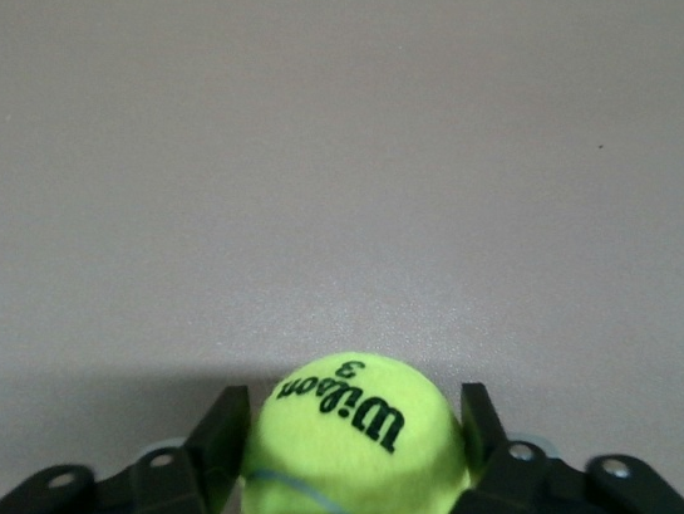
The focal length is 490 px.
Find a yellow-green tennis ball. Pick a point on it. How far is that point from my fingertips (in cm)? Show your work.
Where the fingertips would meet: pixel (356, 424), depth ≈ 16.4 cm
Yellow-green tennis ball: pixel (355, 461), depth ≈ 12.1 cm
Ahead = object depth - fingertip depth = 12.1 - 16.4 = -4.3 cm
Right of the fingertips ≈ 0.3 cm
Down from the fingertips ≈ -0.6 cm
Distance = √(ahead² + right² + down²) = √((-4.3)² + 0.3² + (-0.6)²) = 4.4 cm
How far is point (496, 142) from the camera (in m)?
0.214
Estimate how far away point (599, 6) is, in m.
0.245
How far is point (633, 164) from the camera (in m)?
0.219
